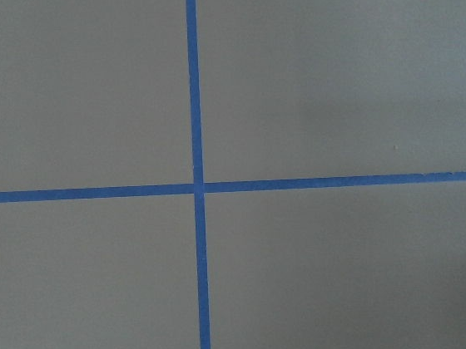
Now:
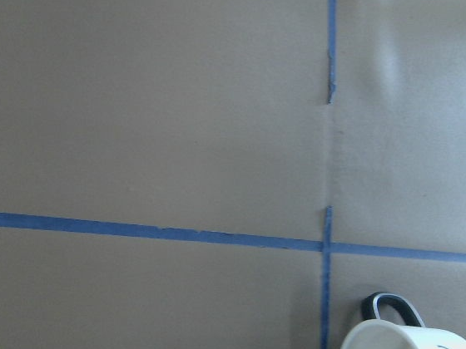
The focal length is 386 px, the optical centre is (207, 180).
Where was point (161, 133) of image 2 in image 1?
[412, 99]
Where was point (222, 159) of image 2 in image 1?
[463, 111]
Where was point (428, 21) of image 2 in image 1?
out of view
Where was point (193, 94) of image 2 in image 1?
[432, 61]
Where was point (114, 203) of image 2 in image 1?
[387, 160]
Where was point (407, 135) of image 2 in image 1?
out of view
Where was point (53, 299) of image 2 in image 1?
[360, 233]
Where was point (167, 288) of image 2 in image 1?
[436, 219]
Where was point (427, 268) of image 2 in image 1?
out of view
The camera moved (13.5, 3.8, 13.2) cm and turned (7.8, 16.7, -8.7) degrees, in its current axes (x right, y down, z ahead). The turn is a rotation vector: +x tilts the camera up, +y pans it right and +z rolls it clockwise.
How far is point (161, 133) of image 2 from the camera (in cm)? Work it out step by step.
Match in image 1: (412, 99)
Lens distortion: small
Without the rotation = (412, 99) rotated by (-7.8, -16.7, 8.7) degrees = (287, 178)
Shift in x = 287 - 161 = 126 px
Pixels from centre = 287 - 207 = 80 px
Depth = (focal length * move right - pixels from centre * move ahead) / shift = (386 * 13.5 - 80 * 13.2) / 126 = (5211 - 1056) / 126 = 4155 / 126 = 33.0 cm
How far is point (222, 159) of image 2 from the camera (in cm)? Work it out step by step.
Match in image 1: (463, 111)
Lens distortion: small
Without the rotation = (463, 111) rotated by (-7.8, -16.7, 8.7) degrees = (325, 196)
Shift in x = 325 - 222 = 103 px
Pixels from centre = 325 - 207 = 118 px
Depth = (focal length * move right - pixels from centre * move ahead) / shift = (386 * 13.5 - 118 * 13.2) / 103 = (5211 - 1557.6) / 103 = 3653.4 / 103 = 35.5 cm
